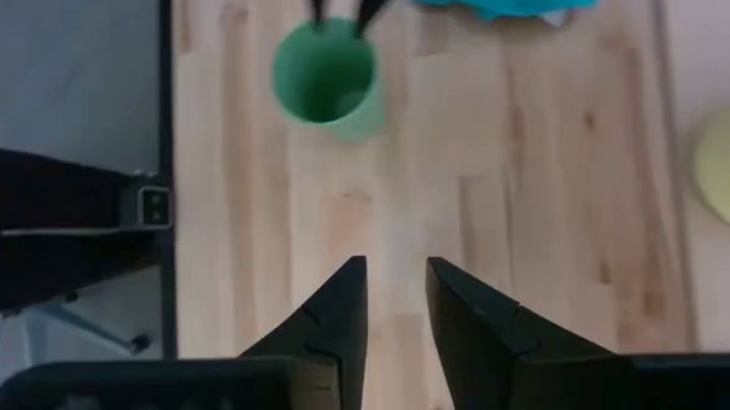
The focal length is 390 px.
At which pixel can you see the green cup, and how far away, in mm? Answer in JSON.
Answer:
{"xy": [326, 78], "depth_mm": 380}

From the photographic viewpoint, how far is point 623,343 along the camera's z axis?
0.356 m

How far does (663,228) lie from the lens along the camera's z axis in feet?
1.170

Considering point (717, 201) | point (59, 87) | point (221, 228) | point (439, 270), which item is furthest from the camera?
point (59, 87)

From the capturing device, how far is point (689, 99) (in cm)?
22.7

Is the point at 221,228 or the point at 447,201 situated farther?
the point at 221,228

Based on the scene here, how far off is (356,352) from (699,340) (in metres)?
0.414

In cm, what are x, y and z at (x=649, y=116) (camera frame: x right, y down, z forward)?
(26.8, -8.4, 36.5)

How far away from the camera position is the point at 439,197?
1.305 feet

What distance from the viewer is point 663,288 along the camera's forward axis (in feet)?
1.158

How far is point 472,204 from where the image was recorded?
0.391 m

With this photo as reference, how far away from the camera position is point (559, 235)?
1.225ft

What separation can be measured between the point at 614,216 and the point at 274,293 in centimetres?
34.8

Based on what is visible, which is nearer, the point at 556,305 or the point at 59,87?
the point at 556,305

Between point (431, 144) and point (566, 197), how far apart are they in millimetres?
140

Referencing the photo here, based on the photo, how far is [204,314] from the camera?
0.438m

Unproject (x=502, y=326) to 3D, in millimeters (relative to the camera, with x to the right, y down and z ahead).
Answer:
(24, 21, 69)

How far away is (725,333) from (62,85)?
73.20 inches
